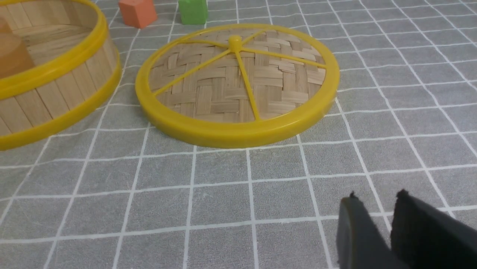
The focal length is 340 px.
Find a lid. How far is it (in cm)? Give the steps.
Position in the image: (230, 85)
Edge pixels: (135, 86), (338, 86)
Size in the image = 338 - 135 = 203 px
Real size ~ 21.3 cm
Distance = focal length * real size / size in the image = 340 * 21.3 / 203 = 35.7 cm
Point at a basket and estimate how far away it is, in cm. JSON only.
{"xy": [56, 93], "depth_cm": 32.4}
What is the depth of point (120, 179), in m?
0.295
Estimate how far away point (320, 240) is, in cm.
24.1
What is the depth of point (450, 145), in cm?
29.5
